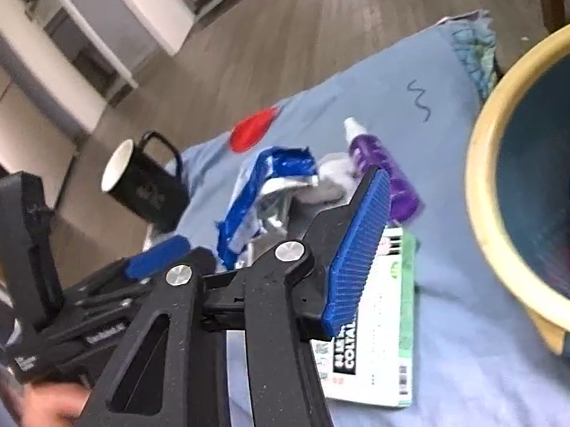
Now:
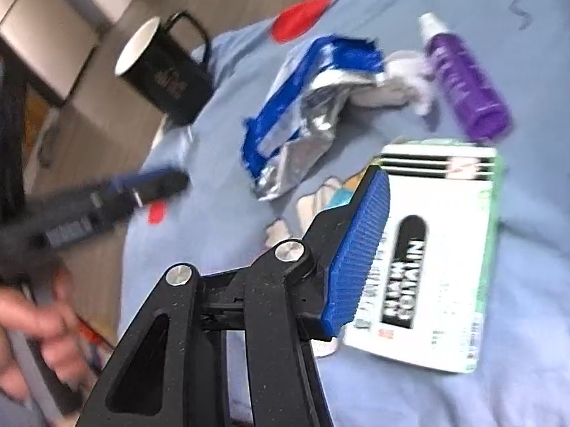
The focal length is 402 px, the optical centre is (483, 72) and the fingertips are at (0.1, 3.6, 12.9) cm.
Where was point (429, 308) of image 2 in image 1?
[366, 358]
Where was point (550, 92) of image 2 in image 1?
[450, 174]
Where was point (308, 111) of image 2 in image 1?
[262, 213]
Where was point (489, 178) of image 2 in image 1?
[399, 252]
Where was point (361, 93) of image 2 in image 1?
[302, 193]
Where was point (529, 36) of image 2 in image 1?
[431, 127]
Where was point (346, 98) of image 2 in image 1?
[292, 199]
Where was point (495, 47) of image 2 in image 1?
[404, 141]
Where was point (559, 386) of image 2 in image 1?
[480, 413]
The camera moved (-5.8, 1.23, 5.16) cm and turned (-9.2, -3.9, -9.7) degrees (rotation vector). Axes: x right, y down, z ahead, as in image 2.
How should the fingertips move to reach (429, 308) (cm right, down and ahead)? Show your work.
Match in image 1: (366, 358)
Lens distortion: too large to triangulate
Depth by eye ≈ 17.4 cm
Right of the camera ≈ -2.7 cm
Down from the camera ≈ 11.8 cm
From the fingertips = (right, down, depth) - fingertips = (-2.7, 11.8, 17.4) - (0.1, 3.6, 12.9) = (-2.8, 8.2, 4.5) cm
Between the fingers? no
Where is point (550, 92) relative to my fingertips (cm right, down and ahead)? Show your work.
Match in image 1: (450, 174)
Lens distortion: small
Corrected for the turn = (450, 174) rotated by (9.2, 3.9, 9.7) degrees = (467, 103)
Disparity in x = 467 - 550 = -83 px
Pixels from centre = 467 - 483 = -16 px
Depth = (focal length · move right - pixels from centre · move ahead) / disparity = (402 · (-5.8) - (-16) · 5.16) / (-83) = (-2331.6 - (-82.56)) / (-83) = -2249.04 / (-83) = 27.1 cm
Right of the camera = (x - centre x) · depth / focal length = (550 - 483) · 27.1 / 402 = 4.5 cm
Down from the camera = (y - centre y) · depth / focal length = (92 - 72) · 27.1 / 402 = 1.3 cm
From the fingertips = (right, down, depth) - fingertips = (4.5, 1.3, 27.1) - (0.1, 3.6, 12.9) = (4.4, -2.3, 14.2) cm
Between the fingers? no
